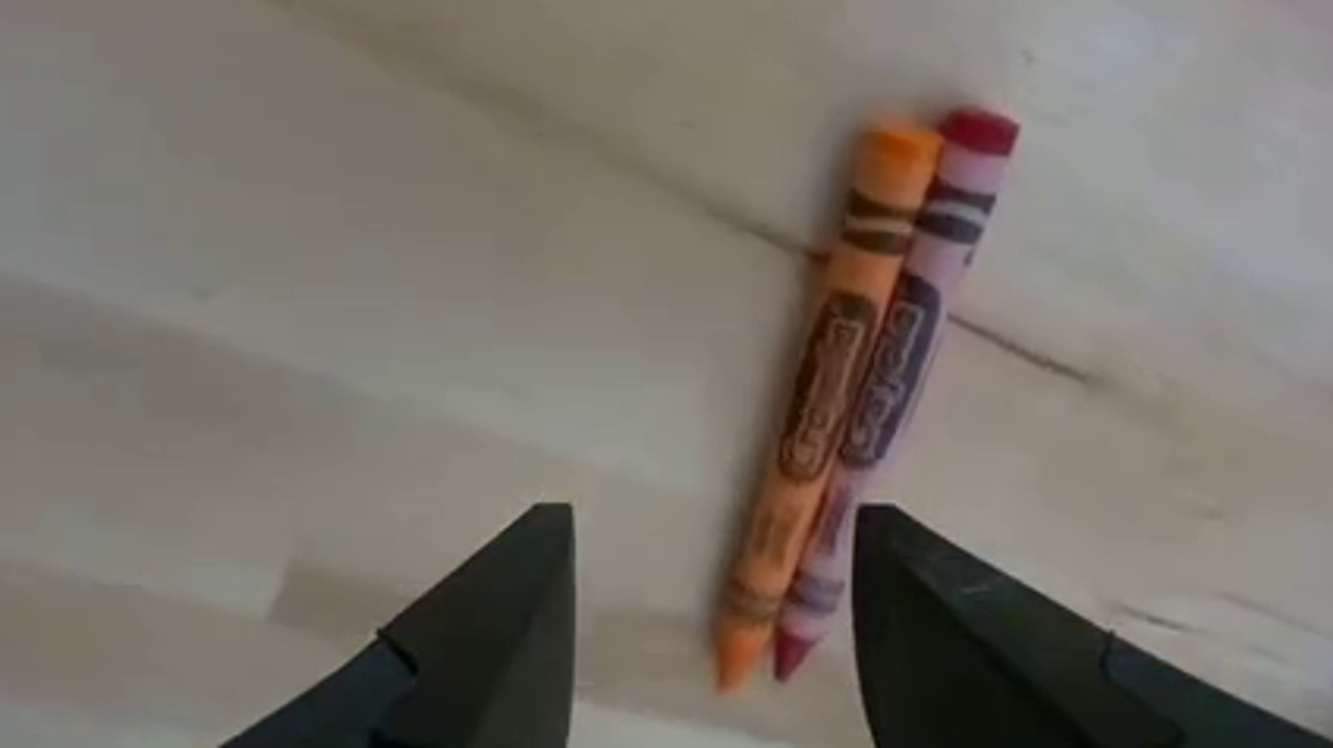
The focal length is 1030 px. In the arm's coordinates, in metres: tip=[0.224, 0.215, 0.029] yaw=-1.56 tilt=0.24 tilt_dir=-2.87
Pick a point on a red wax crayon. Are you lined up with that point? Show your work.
Red wax crayon: pixel (910, 347)
Where the gripper would land: (700, 375)
Gap right in the picture ≈ 0.026 m
Gap up in the picture ≈ 0.007 m
Picture right, in the arm's axes = (cos(yaw), sin(yaw)) = (cos(-1.56), sin(-1.56)) = (0.011, -1.000)
Picture up, in the arm's axes = (-sin(yaw), cos(yaw)) = (1.000, 0.011)
Move = gap right × picture right + gap up × picture up = 0.026 × (0.011, -1.000) + 0.007 × (1.000, 0.011) = (0.007, -0.026) m
Goal = tip + move = (0.224, 0.215) + (0.007, -0.026) = (0.231, 0.189) m
Length of the move = √(0.007² + (-0.026)²) = 0.027 m
Lined up (within 0.02 m)? 0.027 ≥ 0.02, so no
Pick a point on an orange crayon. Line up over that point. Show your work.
Orange crayon: pixel (812, 429)
Where the gripper would land: (700, 375)
Gap right in the picture ≈ 0.015 m
Gap up in the picture ≈ -0.005 m
Picture right, in the arm's axes = (cos(yaw), sin(yaw)) = (cos(-1.56), sin(-1.56)) = (0.011, -1.000)
Picture up, in the arm's axes = (-sin(yaw), cos(yaw)) = (1.000, 0.011)
Move = gap right × picture right + gap up × picture up = 0.015 × (0.011, -1.000) + (-0.005) × (1.000, 0.011) = (-0.005, -0.015) m
Goal = tip + move = (0.224, 0.215) + (-0.005, -0.015) = (0.219, 0.200) m
Length of the move = √((-0.005)² + (-0.015)²) = 0.016 m
Lined up before the move (within 0.02 m)? 0.016 < 0.02, so yes
